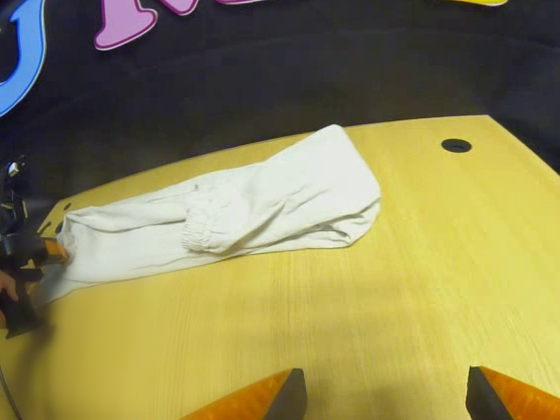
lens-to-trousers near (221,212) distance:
47.9 centimetres
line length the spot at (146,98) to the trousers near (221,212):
29.8 centimetres
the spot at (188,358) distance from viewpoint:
30.8 centimetres
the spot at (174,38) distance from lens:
43.0 centimetres
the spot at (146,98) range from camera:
52.5 centimetres
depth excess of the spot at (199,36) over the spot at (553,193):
8.2 centimetres
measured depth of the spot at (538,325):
21.4 centimetres
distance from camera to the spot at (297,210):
41.7 centimetres
